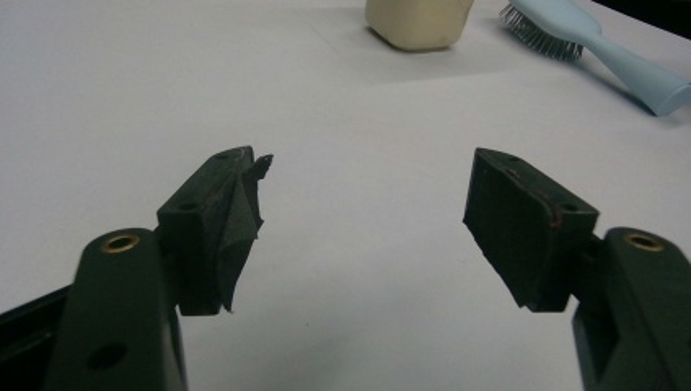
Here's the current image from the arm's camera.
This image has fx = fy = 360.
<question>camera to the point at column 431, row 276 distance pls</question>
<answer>15.7 centimeters</answer>
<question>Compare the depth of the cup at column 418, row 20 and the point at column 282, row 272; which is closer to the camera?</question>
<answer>the point at column 282, row 272</answer>
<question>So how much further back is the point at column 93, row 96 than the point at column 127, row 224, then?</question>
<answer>6.4 centimeters</answer>
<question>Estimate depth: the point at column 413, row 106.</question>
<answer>26.4 centimeters</answer>
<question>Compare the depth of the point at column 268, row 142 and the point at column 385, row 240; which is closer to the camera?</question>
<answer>the point at column 385, row 240</answer>
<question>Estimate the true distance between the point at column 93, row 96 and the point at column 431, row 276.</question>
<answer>22.7 centimeters</answer>
